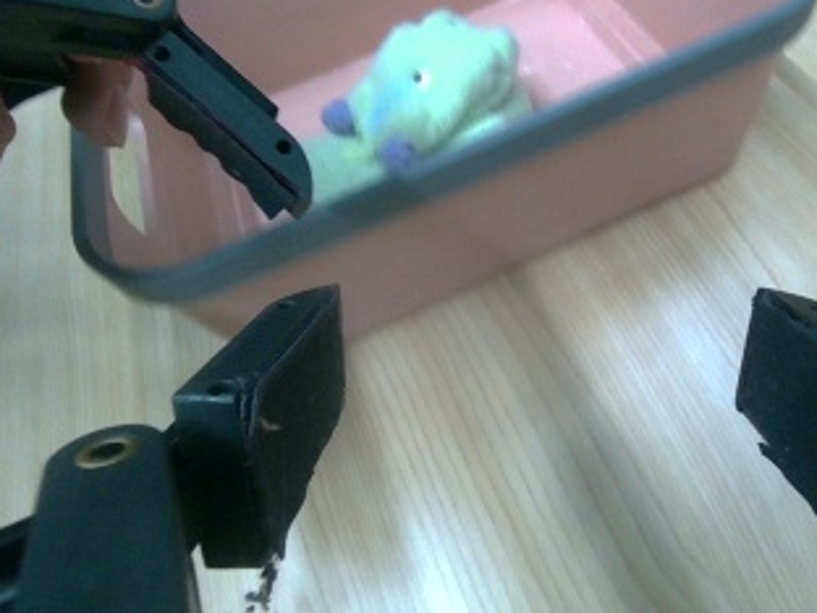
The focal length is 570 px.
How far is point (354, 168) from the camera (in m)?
0.246
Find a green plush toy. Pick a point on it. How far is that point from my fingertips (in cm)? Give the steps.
Where the fingertips would meet: pixel (531, 331), depth ≈ 11.2 cm
Green plush toy: pixel (438, 95), depth ≈ 24.0 cm
Forward = object depth - fingertip depth = 24.0 - 11.2 = 12.8 cm
Right of the fingertips ≈ -2.9 cm
Down from the fingertips ≈ -9.2 cm
Total distance = √(forward² + right² + down²) = √(12.8² + (-2.9)² + (-9.2)²) = 16.0 cm
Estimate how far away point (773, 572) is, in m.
0.181
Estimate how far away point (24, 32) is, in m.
0.111
